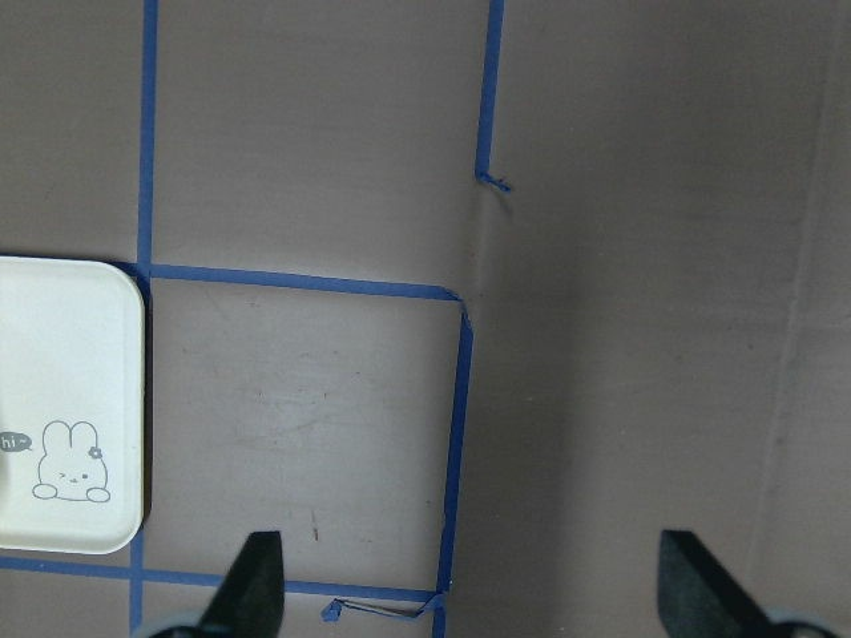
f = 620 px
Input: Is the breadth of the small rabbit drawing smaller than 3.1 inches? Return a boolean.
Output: True
